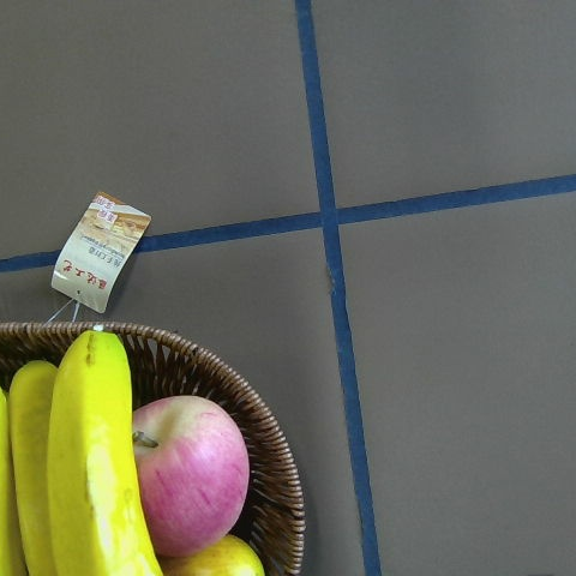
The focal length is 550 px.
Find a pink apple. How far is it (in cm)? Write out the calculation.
Position in the image: (190, 474)
Opposite edges: (183, 396), (204, 547)
Apparent span = √((204 - 183)² + (547 - 396)²) = 152 px
Actual span ≈ 7.9 cm
Depth = focal length × actual span / apparent span = 550 × 7.9 / 152 = 28.6 cm
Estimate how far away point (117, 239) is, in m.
0.365
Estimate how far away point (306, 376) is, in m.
0.356
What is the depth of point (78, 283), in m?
0.365
